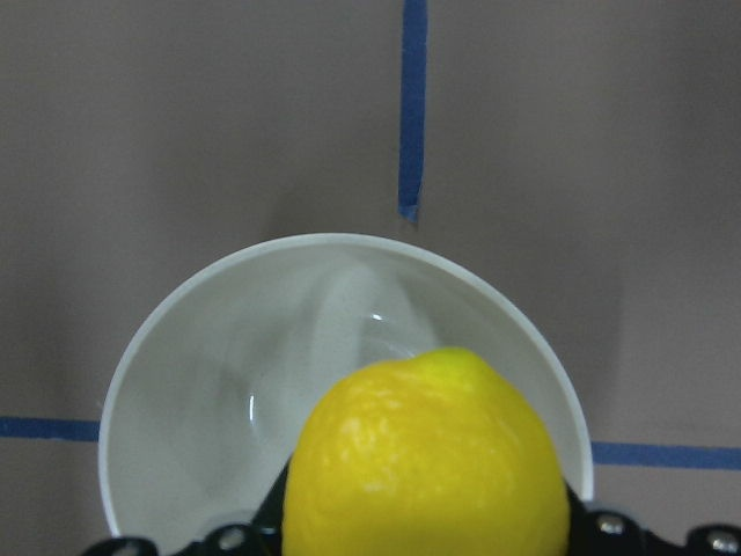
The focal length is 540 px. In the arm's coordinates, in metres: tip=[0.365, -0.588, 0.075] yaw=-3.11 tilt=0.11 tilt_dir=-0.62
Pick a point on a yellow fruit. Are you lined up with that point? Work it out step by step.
Yellow fruit: at (428, 462)
Where the gripper would land: (416, 404)
Gap right in the image ≈ 0.005 m
Gap up in the image ≈ 0.020 m (measured parallel to the ground, though from here the point appears below the landing spot)
Image right, in the arm's axes = (cos(yaw), sin(yaw)) = (cos(-3.11), sin(-3.11)) = (-1.000, -0.032)
Image up, in the arm's axes = (-sin(yaw), cos(yaw)) = (0.032, -1.000)
Move = gap right × image right + gap up × image up = 0.005 × (-1.000, -0.032) + 0.020 × (0.032, -1.000) = (-0.004, -0.020) m
New position = tip + move = (0.365, -0.588) + (-0.004, -0.020) = (0.361, -0.608) m
Distance to move = √((-0.004)² + (-0.020)²) = 0.02040 m
Lined up (within 0.02 m)? 0.02040 ≥ 0.02, so no
